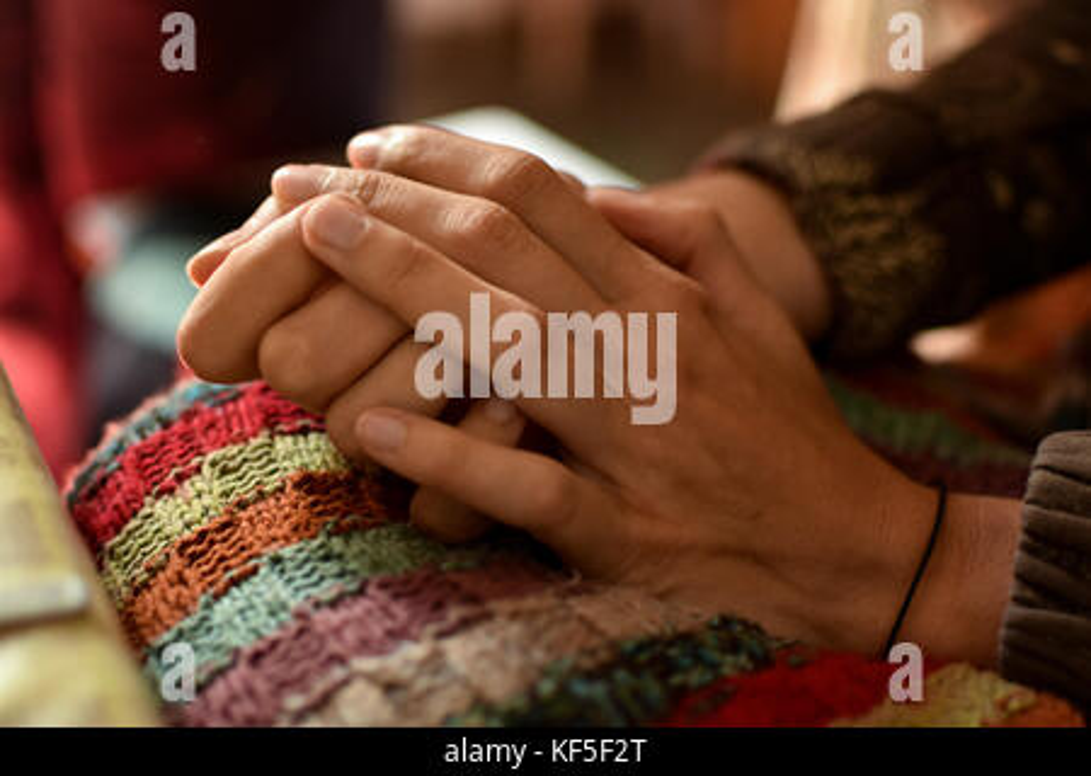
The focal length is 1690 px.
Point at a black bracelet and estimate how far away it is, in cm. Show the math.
Pixel: (920, 568)
Edges: (886, 658), (946, 483)
Size in pixels = √((946 - 886)² + (658 - 483)²) = 185 px
True size ≈ 4.8 cm
Distance = focal length × true size / size in pixels = 1690 × 4.8 / 185 = 43.8 cm
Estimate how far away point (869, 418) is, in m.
0.50
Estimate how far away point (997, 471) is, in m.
0.49
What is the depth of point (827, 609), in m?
0.42
